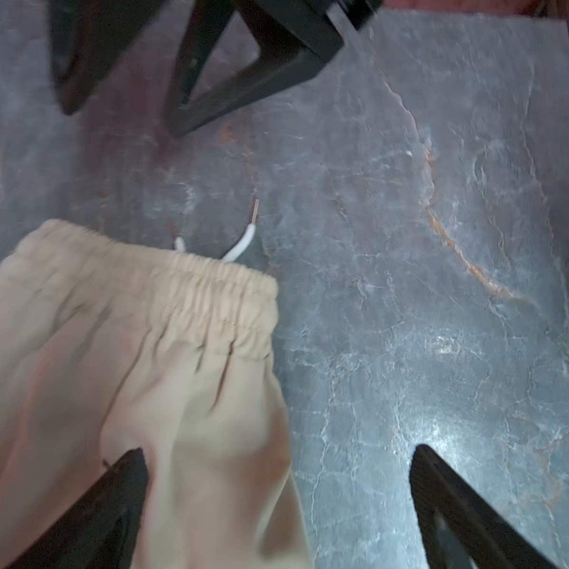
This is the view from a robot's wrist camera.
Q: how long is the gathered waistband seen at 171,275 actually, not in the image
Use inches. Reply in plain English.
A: The longest side of the gathered waistband seen at 171,275 is approximately 5.7 in.
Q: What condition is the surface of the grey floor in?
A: Cracked and worn
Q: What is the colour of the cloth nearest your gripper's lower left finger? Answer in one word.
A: Beige
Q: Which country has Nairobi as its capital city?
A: Nairobi is the capital of Kenya.
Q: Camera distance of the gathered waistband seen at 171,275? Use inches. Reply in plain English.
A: The z-distance from the camera to the gathered waistband seen at 171,275 is 6.6 in.
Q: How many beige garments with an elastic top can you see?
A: There is one beige garment.
